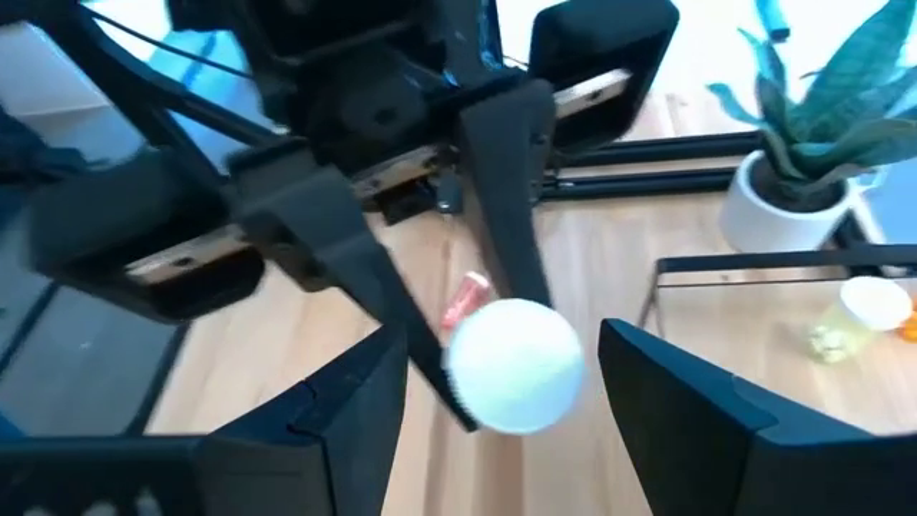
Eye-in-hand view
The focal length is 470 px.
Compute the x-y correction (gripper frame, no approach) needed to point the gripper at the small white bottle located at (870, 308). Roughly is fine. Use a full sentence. In the tool frame, pointing the fingers straight at the small white bottle located at (870, 308) calls for a shift of 0.19 m right and 0.05 m down.
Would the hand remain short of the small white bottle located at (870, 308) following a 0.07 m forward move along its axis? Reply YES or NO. YES
